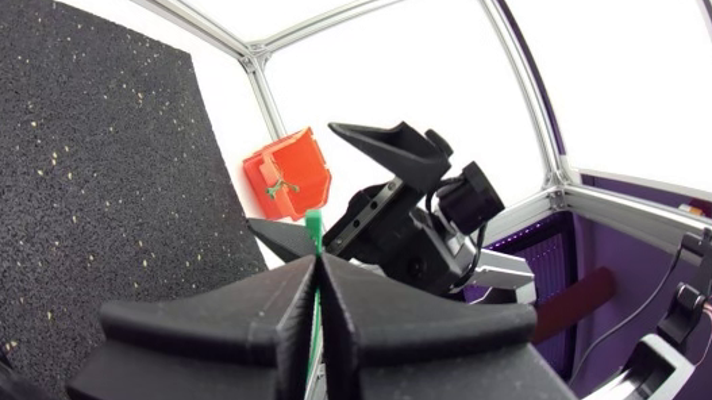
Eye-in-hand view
Depth estimate for the spot at (535, 97), please.
Options: 77.6 cm | 148.6 cm | 284.4 cm | 544.4 cm
77.6 cm
Depth estimate for the spot at (314, 69), please.
Options: 46.8 cm | 82.0 cm | 143.7 cm
82.0 cm
What distance separates the spot at (127, 118) from the camera?
Options: 93.0 cm | 49.5 cm | 26.3 cm | 174.8 cm
26.3 cm
Find the real distance, not the image one, between the spot at (273, 114) and the spot at (179, 193).
Options: 116.8 cm | 54.5 cm | 11.9 cm | 25.4 cm
54.5 cm
Depth reading at the spot at (179, 193)?
Options: 19.6 cm | 32.9 cm | 55.2 cm
32.9 cm
